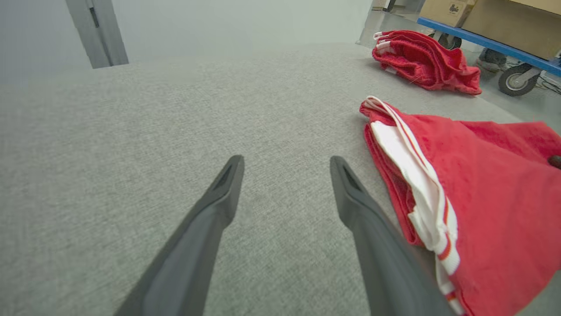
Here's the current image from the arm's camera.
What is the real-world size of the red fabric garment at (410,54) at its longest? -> 6.7 inches.
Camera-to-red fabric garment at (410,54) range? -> 13.0 inches.
